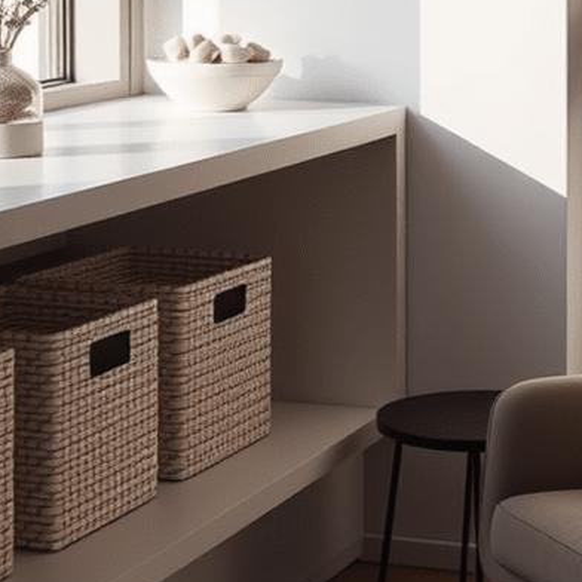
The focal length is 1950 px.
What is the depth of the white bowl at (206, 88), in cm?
355.1
